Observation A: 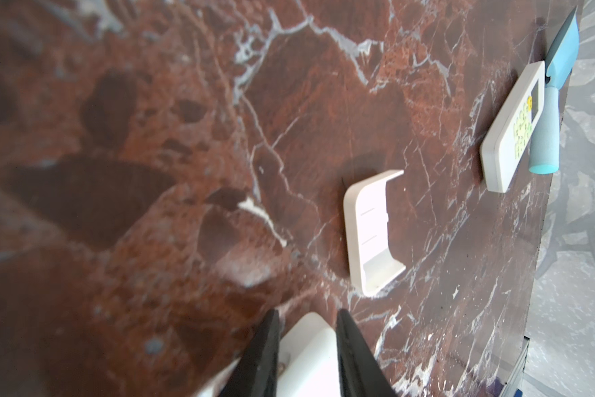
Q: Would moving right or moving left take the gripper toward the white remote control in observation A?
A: Right.
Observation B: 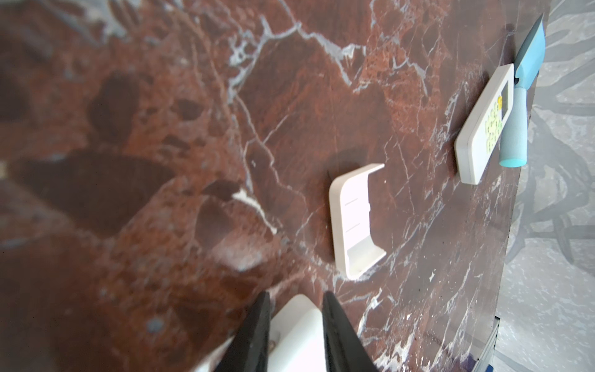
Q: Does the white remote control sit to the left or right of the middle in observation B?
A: Right.
